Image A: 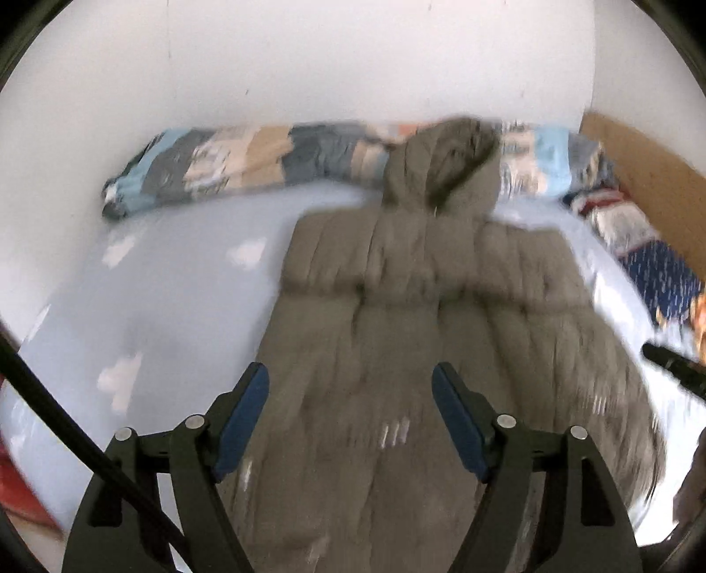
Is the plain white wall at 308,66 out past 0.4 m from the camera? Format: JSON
{"result": true}
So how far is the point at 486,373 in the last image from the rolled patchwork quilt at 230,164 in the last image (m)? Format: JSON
{"result_m": 0.736}
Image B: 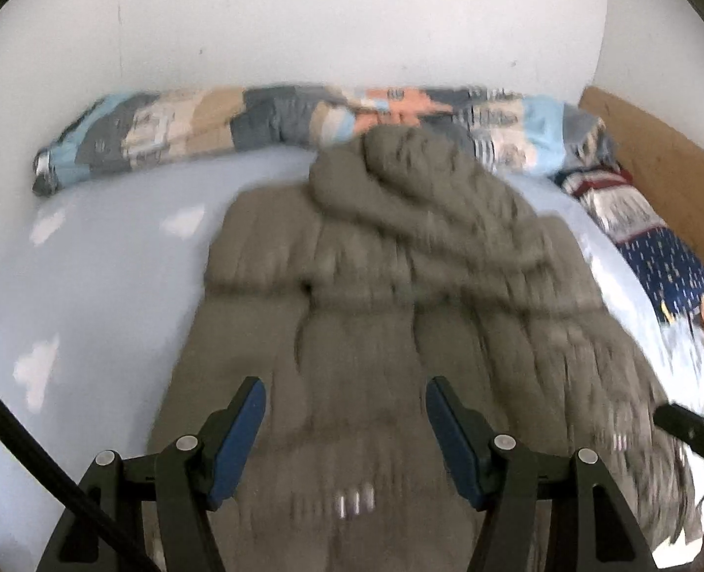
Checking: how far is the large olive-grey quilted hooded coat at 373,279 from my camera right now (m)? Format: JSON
{"result_m": 0.259}
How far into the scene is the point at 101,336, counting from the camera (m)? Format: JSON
{"result_m": 0.247}
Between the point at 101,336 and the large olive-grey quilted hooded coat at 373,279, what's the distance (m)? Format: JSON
{"result_m": 0.302}
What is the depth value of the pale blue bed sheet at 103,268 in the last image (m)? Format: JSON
{"result_m": 0.319}
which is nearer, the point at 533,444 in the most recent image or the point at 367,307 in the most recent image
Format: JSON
{"result": "point at 533,444 in the most recent image"}
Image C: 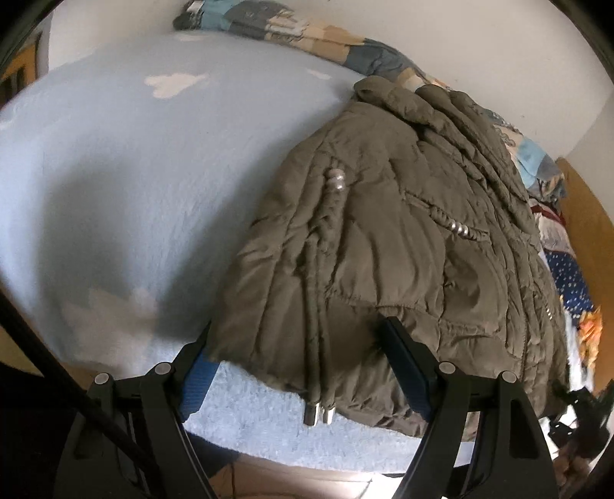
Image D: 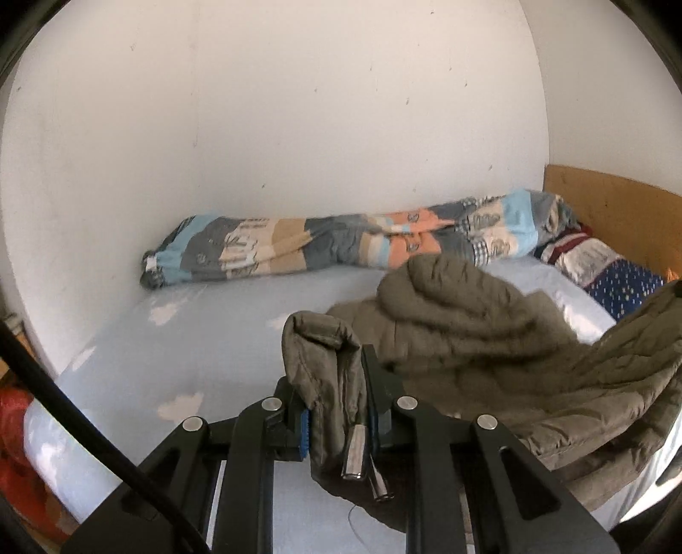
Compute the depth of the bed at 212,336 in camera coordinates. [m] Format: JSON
{"result_m": 0.522}
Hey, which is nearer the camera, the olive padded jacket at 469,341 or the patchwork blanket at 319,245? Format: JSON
{"result": "olive padded jacket"}
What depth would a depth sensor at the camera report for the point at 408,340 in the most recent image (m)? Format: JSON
{"result_m": 0.376}
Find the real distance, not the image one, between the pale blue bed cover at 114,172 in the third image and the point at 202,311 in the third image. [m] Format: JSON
{"result_m": 0.131}
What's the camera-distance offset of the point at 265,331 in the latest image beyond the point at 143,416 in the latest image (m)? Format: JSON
{"result_m": 0.238}
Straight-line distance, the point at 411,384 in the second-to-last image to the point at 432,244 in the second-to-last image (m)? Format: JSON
{"result_m": 0.113}
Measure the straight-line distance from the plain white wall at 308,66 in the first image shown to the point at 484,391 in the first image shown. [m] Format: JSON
{"result_m": 1.173}
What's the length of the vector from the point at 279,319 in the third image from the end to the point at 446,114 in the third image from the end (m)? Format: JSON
{"result_m": 0.719}
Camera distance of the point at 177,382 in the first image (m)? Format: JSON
{"result_m": 0.266}
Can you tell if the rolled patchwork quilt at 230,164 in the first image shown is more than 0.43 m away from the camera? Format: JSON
{"result": true}
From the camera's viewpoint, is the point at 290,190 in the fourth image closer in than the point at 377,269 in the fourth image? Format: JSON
{"result": false}
